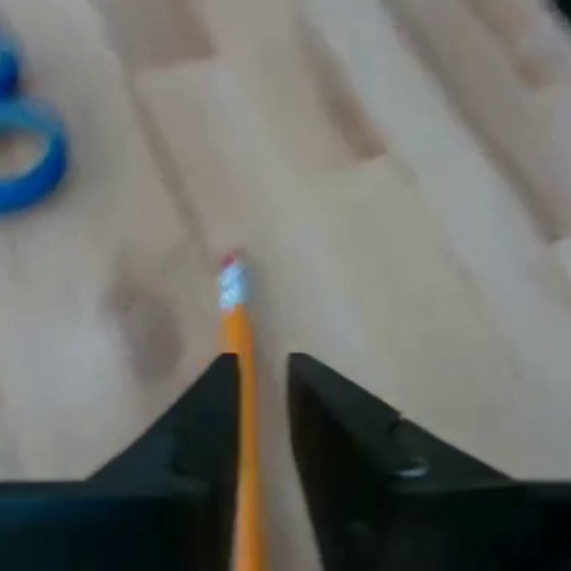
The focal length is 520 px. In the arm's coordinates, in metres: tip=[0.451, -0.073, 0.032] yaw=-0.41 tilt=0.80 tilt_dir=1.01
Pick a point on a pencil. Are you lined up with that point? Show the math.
Pencil: at (240, 330)
Spot straight below the gripper: (236, 420)
Gap right in the image ≈ 0.001 m
Gap up in the image ≈ 0.026 m
Image right, in the arm's axes = (cos(yaw), sin(yaw)) = (cos(-0.41), sin(-0.41)) = (0.917, -0.399)
Image up, in the arm's axes = (-sin(yaw), cos(yaw)) = (0.399, 0.917)
Move = gap right · image right + gap up · image up = 0.001 · (0.917, -0.399) + 0.026 · (0.399, 0.917) = (0.011, 0.023) m
Goal = tip + move = (0.451, -0.073) + (0.011, 0.023) = (0.462, -0.050) m
Length of the move = √(0.011² + 0.023²) = 0.025 m
Lined up (within 0.02 m)? 0.025 ≥ 0.02, so no
